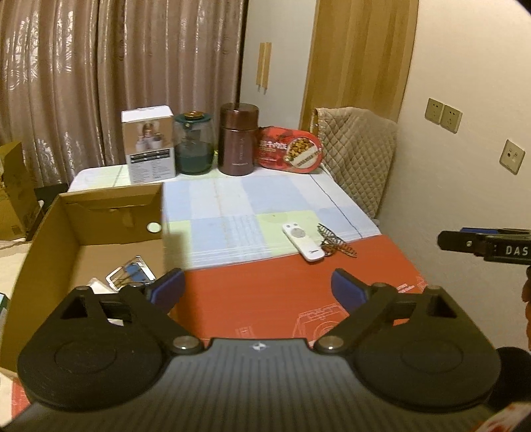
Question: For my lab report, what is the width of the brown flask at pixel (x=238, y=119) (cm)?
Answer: 10.8

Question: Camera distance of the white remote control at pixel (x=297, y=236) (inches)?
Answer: 19.9

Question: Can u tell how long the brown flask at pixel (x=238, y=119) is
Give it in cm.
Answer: 20.6

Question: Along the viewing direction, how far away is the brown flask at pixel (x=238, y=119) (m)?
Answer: 0.627

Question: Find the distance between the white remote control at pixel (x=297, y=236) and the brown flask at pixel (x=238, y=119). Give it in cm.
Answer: 34.6

